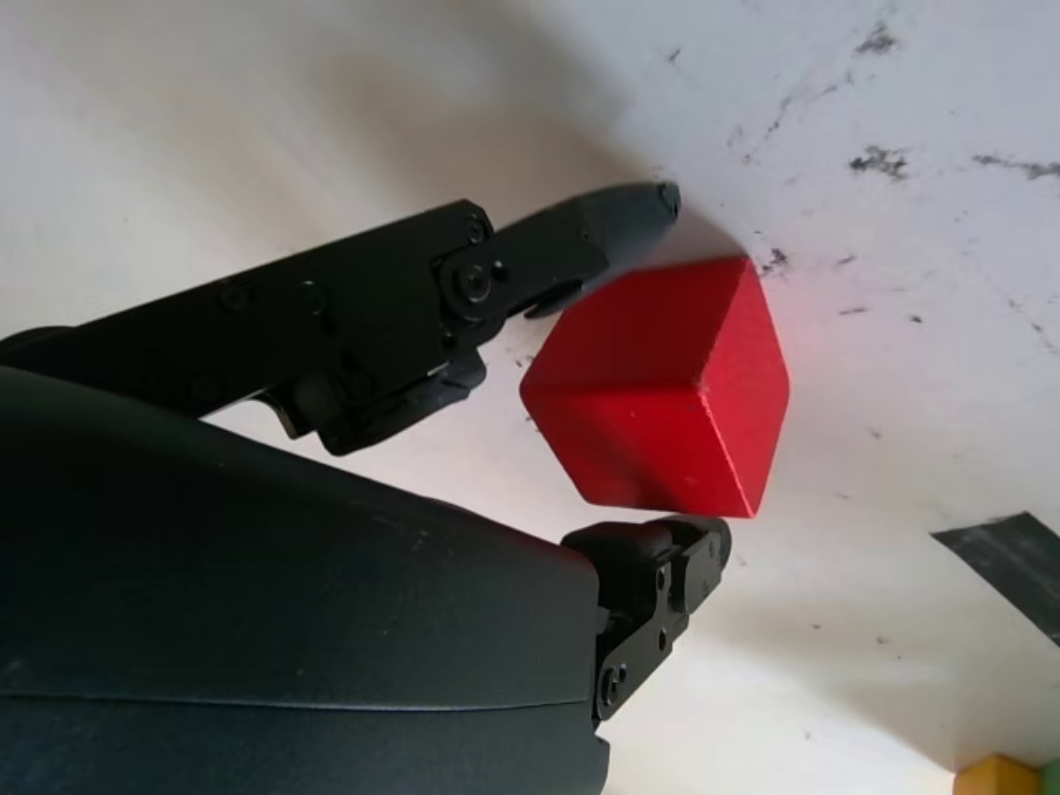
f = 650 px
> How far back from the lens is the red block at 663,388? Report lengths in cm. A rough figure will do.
I'd say 14 cm.
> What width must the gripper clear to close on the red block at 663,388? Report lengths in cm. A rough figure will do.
Best guess: 7 cm.
